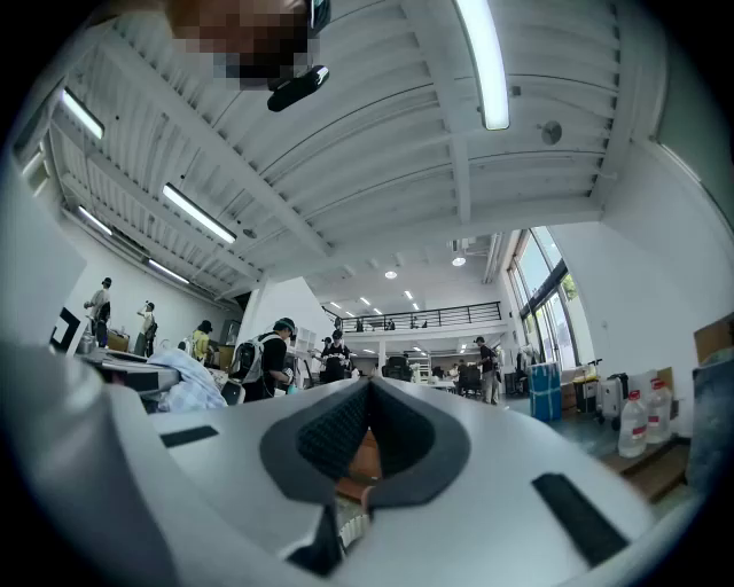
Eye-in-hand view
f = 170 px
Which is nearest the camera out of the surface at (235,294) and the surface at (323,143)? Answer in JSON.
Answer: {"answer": "surface at (323,143)"}
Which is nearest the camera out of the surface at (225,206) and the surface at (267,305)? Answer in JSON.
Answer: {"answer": "surface at (225,206)"}
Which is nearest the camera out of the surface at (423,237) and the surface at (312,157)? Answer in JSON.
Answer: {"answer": "surface at (312,157)"}
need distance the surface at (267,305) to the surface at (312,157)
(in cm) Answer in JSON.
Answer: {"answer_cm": 288}
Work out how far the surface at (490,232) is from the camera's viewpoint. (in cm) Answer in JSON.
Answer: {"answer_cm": 178}
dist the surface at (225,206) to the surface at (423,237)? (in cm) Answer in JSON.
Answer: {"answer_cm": 276}
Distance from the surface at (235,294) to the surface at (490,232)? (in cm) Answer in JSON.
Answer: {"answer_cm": 565}
